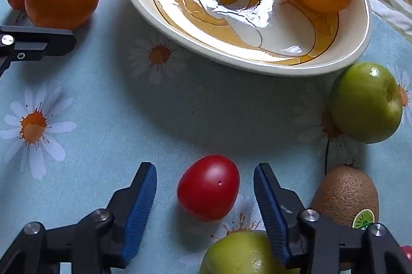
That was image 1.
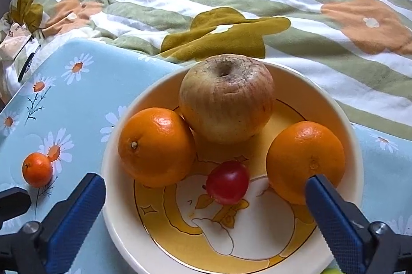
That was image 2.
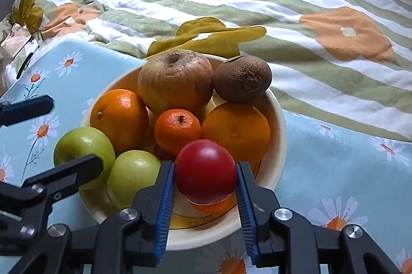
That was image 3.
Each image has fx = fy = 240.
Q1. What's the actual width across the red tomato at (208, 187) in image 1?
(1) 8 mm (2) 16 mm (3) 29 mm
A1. (3) 29 mm

